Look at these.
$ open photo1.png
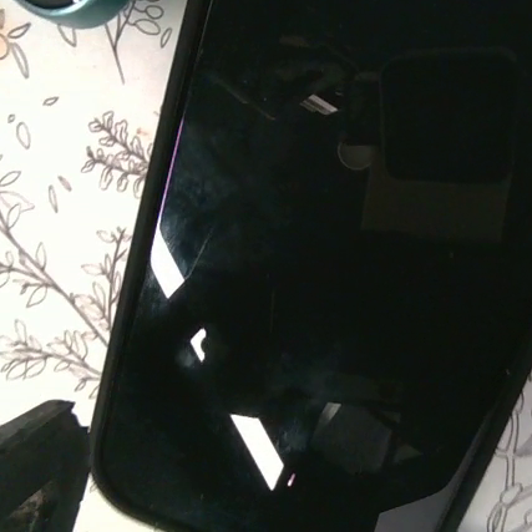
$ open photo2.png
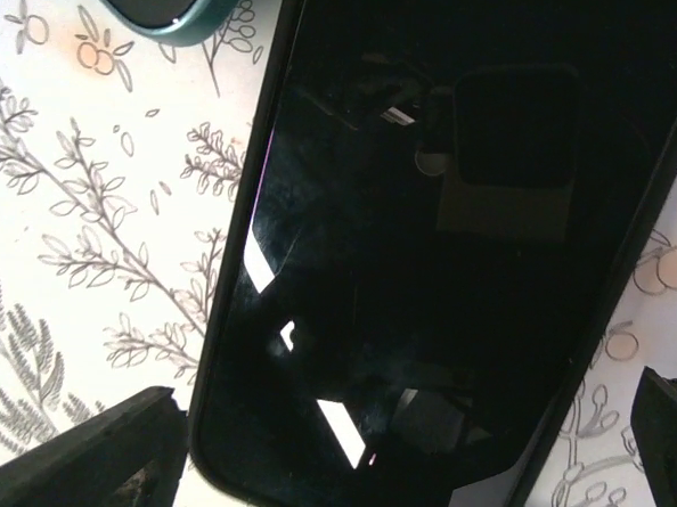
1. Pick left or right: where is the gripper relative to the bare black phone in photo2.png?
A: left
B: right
A
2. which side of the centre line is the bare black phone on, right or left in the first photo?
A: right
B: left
A
